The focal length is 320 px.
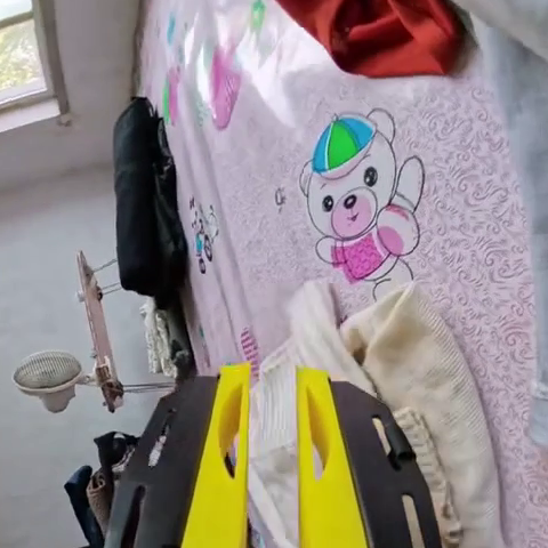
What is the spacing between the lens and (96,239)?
6.311 feet

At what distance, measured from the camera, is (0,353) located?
1469 mm

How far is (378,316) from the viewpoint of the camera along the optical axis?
0.179 m

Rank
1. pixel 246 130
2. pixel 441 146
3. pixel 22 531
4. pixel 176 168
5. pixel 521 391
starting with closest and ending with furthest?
pixel 521 391 → pixel 441 146 → pixel 246 130 → pixel 176 168 → pixel 22 531

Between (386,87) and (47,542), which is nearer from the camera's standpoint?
(386,87)

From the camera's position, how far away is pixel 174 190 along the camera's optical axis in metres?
0.850

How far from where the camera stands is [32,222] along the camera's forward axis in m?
1.790

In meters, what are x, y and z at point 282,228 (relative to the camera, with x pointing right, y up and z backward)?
(0.008, 0.045, -0.323)

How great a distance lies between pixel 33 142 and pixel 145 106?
4.441 feet

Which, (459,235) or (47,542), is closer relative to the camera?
(459,235)

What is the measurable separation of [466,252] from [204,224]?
0.526 m

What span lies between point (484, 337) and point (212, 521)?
0.148m

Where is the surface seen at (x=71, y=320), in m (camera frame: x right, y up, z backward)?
(-1.229, -0.215, -1.709)

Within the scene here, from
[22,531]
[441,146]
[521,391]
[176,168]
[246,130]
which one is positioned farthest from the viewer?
[22,531]

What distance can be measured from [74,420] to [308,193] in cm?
192.8

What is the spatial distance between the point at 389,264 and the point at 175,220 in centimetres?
73.0

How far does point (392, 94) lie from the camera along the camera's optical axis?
0.176 meters

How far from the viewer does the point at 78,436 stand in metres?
1.479

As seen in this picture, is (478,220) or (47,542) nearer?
(478,220)

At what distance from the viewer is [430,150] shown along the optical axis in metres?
0.160

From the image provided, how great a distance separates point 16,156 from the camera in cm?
165.9

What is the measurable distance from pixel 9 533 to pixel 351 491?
234.1cm

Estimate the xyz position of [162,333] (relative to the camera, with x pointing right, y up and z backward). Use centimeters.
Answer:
(-40.4, -20.3, -110.1)
